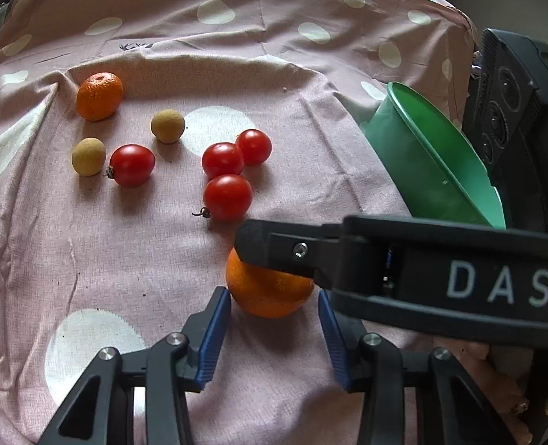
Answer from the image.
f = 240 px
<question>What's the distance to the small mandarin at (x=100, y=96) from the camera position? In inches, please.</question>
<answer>5 in</answer>
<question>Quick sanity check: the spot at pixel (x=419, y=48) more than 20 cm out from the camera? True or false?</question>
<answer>true</answer>
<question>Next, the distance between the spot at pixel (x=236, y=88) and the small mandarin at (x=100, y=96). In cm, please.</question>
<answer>13 cm</answer>
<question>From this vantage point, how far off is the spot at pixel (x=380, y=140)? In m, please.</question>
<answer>0.20 m</answer>
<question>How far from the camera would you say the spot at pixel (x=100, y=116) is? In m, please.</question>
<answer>0.15 m</answer>
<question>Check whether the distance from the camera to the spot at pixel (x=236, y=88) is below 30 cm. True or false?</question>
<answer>true</answer>
